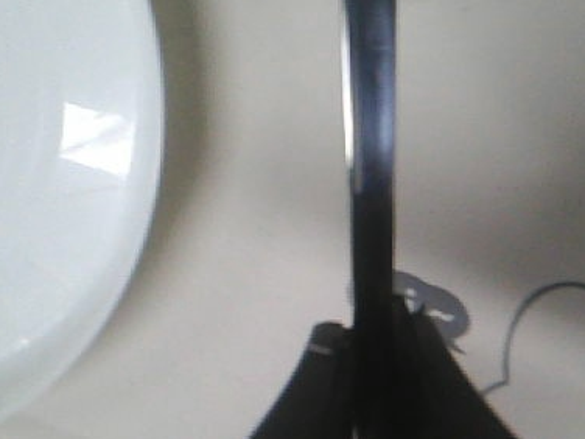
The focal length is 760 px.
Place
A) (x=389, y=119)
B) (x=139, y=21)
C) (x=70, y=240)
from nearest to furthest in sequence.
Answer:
1. (x=389, y=119)
2. (x=139, y=21)
3. (x=70, y=240)

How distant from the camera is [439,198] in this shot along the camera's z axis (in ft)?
0.621

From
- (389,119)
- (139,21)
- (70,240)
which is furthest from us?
(70,240)

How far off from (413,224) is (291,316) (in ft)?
0.133

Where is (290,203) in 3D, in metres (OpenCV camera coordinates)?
(-0.001, -0.004, 0.197)

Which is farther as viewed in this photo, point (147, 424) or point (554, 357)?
point (147, 424)

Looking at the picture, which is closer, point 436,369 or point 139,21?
point 436,369

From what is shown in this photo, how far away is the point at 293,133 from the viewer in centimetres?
19.3

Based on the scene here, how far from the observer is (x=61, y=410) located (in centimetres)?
22.6

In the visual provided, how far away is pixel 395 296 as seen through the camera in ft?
0.345

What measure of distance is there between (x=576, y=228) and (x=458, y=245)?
0.029 meters

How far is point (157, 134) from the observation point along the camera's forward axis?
0.182 meters

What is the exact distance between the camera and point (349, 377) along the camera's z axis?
0.316ft

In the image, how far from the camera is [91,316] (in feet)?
0.651

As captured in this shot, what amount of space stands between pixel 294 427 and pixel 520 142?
0.389ft

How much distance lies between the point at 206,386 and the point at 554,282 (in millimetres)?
96

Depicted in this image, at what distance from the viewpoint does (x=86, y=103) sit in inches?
7.80

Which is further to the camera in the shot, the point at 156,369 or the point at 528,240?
the point at 156,369

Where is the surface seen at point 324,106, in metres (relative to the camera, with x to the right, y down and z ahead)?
(0.008, -0.028, 0.191)

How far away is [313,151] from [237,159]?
2.0 centimetres

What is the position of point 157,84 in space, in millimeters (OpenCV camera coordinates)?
(-31, -31, 181)

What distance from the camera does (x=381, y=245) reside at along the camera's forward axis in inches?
3.80

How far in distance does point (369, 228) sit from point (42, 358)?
5.44 inches
